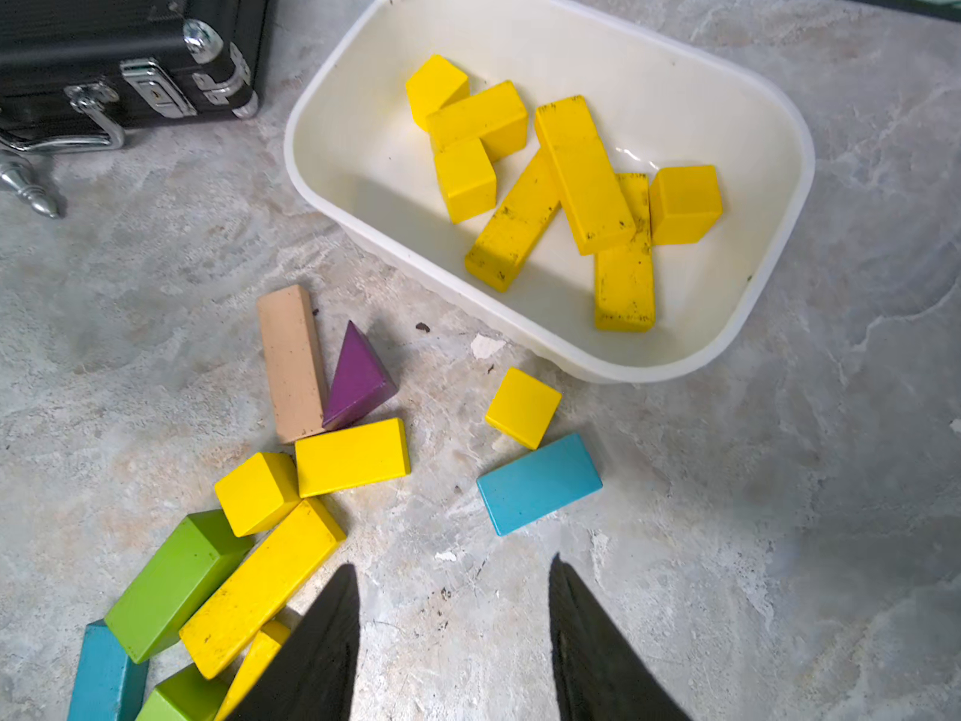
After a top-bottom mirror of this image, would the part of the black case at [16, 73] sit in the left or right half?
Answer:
left
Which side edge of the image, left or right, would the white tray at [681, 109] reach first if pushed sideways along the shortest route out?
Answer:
right
